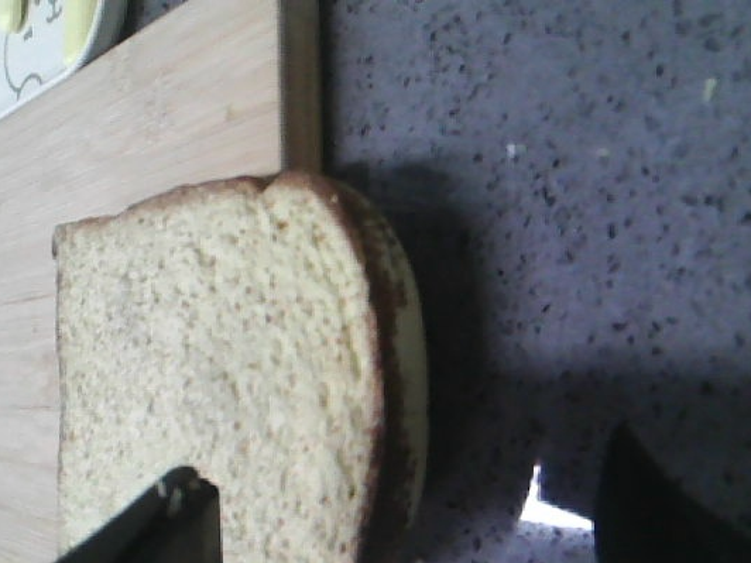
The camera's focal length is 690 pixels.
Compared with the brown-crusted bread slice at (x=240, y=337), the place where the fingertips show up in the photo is lower.
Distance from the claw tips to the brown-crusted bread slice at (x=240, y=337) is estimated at 7.2 centimeters.
